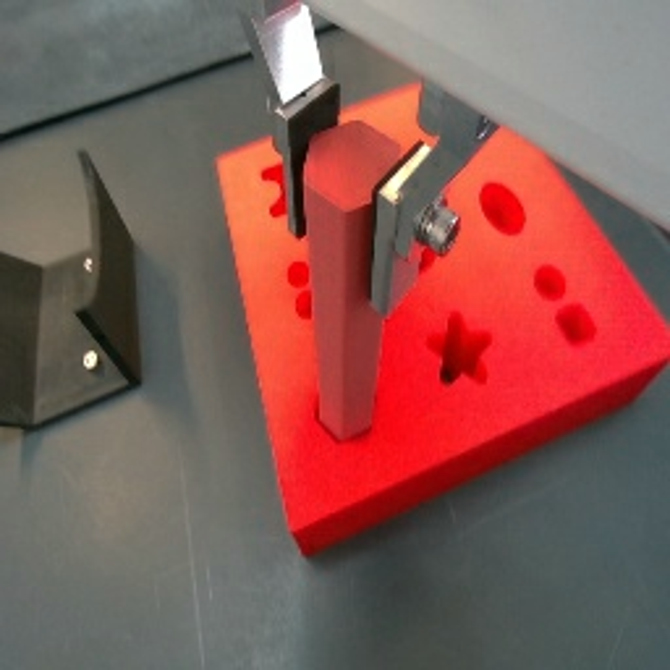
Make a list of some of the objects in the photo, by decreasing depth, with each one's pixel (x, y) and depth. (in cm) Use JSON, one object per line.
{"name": "black bracket", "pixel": [69, 328], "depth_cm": 31.8}
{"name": "red block with holes", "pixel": [532, 331], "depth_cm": 23.4}

